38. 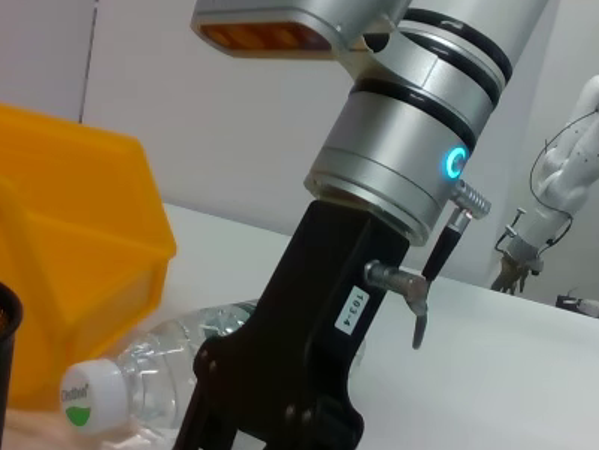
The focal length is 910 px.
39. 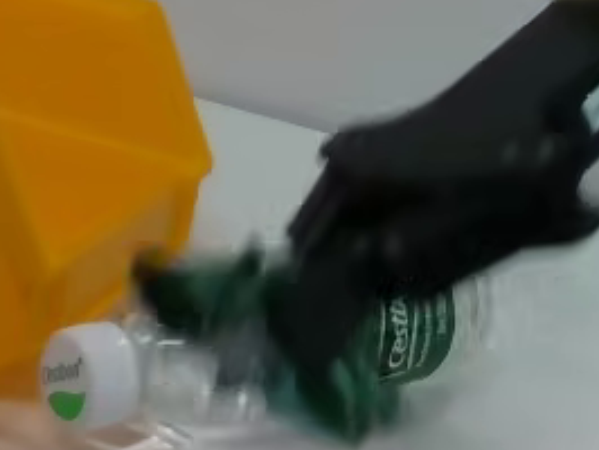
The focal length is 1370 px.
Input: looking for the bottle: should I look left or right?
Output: left
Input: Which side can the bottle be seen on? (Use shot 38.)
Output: left
